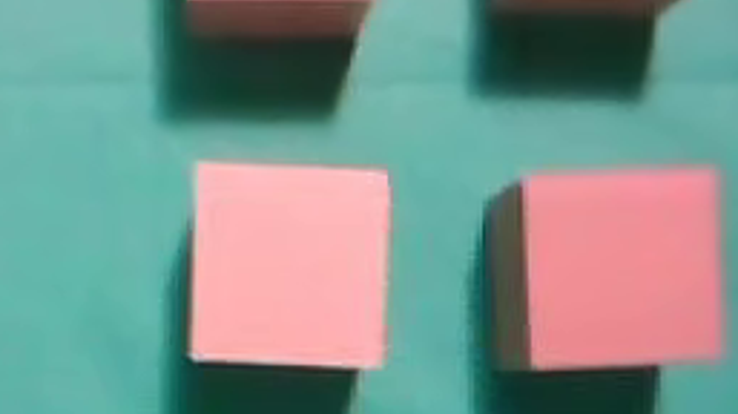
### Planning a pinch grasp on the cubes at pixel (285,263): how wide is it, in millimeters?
Probably around 30 millimeters.

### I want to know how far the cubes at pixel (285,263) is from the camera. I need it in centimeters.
The cubes at pixel (285,263) sits about 21.8 centimeters away.

